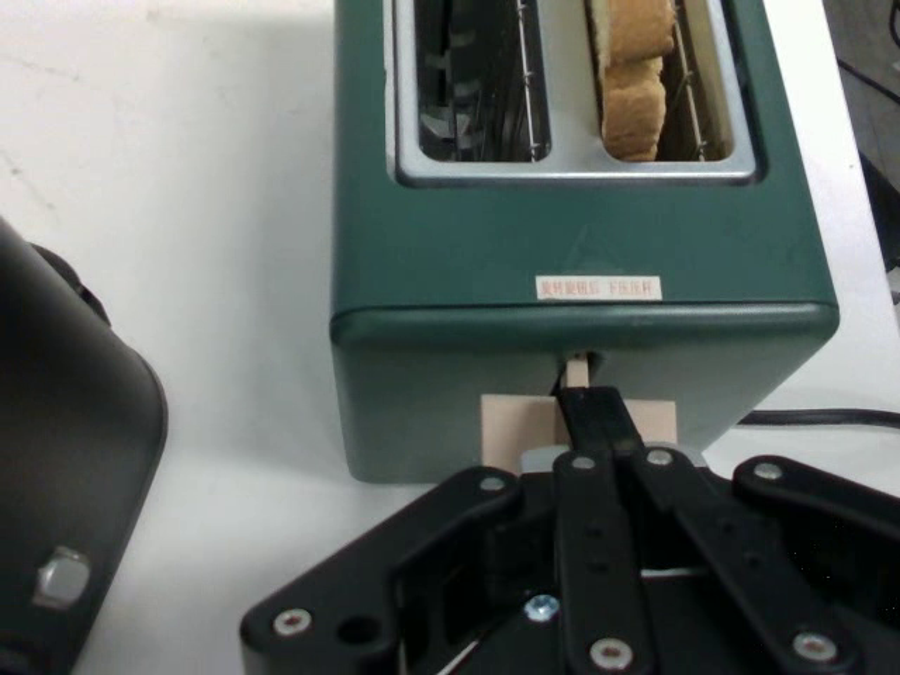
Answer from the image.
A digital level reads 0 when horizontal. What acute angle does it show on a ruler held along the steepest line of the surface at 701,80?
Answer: ~85°
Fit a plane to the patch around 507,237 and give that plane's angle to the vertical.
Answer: ~89°
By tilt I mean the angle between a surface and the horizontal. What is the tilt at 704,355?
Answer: ~89°
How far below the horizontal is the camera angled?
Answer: ~66°
